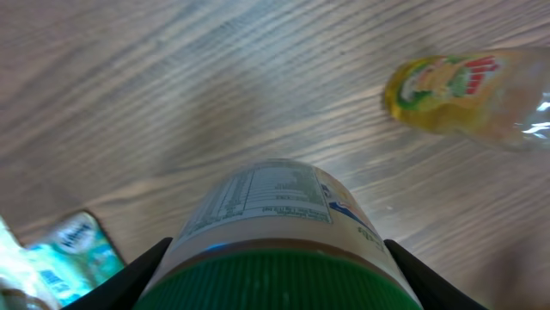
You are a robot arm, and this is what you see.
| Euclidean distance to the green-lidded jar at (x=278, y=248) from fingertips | 1.5 inches |
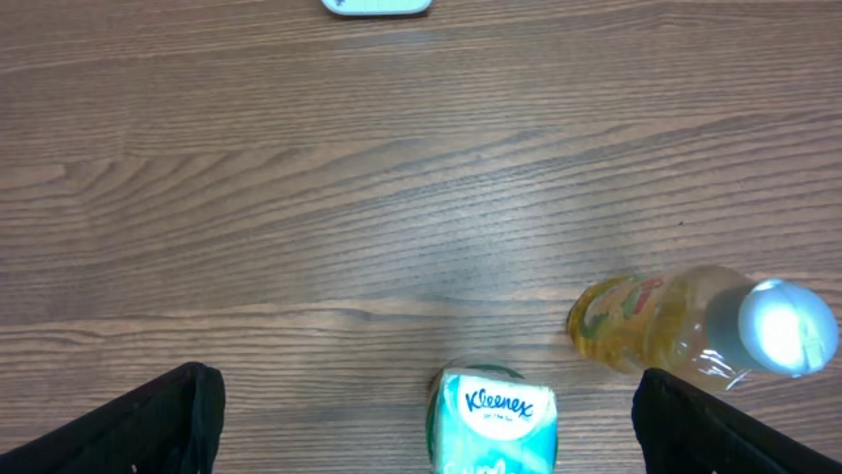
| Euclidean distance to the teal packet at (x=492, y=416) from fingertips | 4.1 inches |
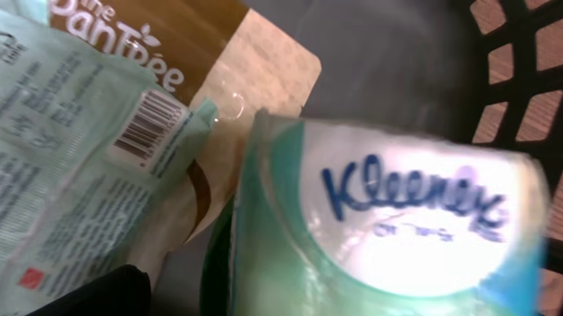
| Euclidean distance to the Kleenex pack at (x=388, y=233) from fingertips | 2.2 inches |
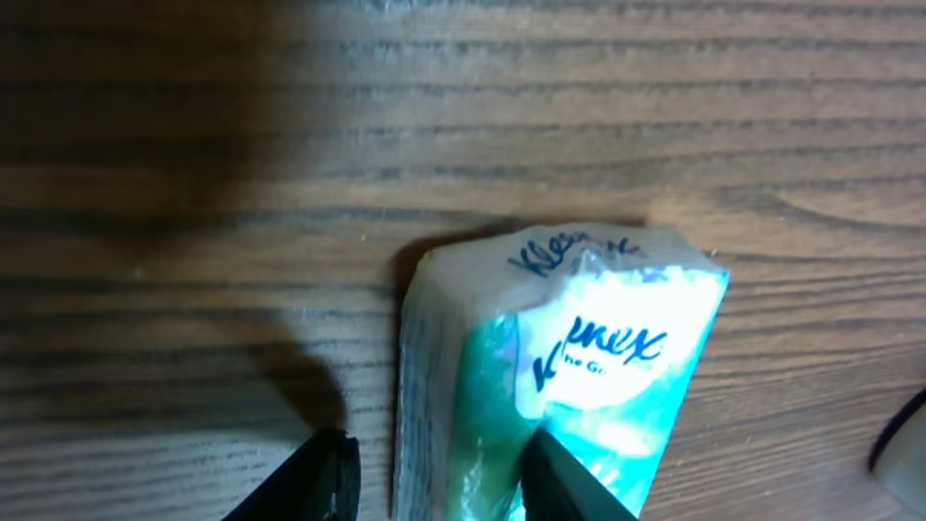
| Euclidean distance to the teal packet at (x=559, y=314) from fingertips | 1.6 inches |
